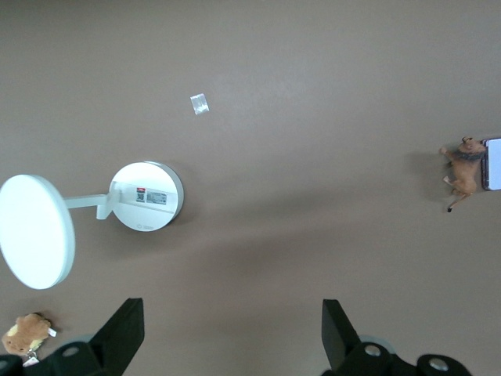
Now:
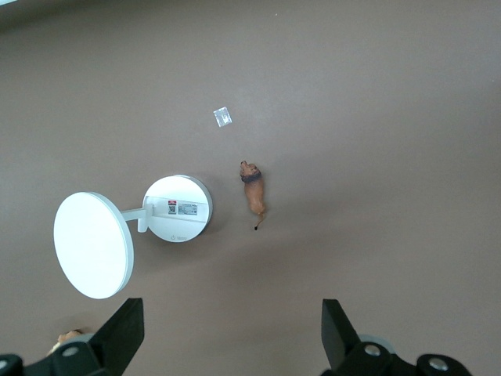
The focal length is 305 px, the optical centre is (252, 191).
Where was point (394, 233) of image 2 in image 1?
[369, 238]
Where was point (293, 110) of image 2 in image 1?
[274, 102]
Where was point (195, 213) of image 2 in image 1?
[164, 202]
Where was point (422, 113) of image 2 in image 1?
[408, 116]
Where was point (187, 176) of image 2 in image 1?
[158, 164]
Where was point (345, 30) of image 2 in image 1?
[335, 22]
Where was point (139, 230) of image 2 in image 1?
[98, 217]
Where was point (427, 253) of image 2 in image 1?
[401, 261]
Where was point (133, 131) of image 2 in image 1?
[105, 111]
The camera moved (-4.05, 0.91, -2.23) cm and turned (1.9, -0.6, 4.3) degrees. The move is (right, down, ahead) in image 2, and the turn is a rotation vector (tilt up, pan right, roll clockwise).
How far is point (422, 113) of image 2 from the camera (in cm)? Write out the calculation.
Same point in image 1: (408, 116)
Lens distortion: small
Without the rotation = (408, 116) rotated by (-1.9, 0.6, -4.3) degrees = (405, 115)
Parallax in x = 405 - 422 = -17 px
Pixels from centre = 405 - 252 = 153 px
Depth = (focal length * move right - pixels from centre * move ahead) / parallax = (305 * (-4.05) - 153 * (-2.23)) / (-17) = (-1235.25 - (-341.19)) / (-17) = -894.06 / (-17) = 52.6 cm
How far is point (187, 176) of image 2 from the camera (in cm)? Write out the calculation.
Same point in image 1: (158, 164)
Lens distortion: small
Without the rotation = (158, 164) rotated by (-1.9, 0.6, -4.3) degrees = (160, 181)
Parallax in x = 160 - 187 = -27 px
Pixels from centre = 160 - 252 = -92 px
Depth = (focal length * move right - pixels from centre * move ahead) / parallax = (305 * (-4.05) - (-92) * (-2.23)) / (-27) = (-1235.25 - 205.16) / (-27) = -1440.41 / (-27) = 53.3 cm
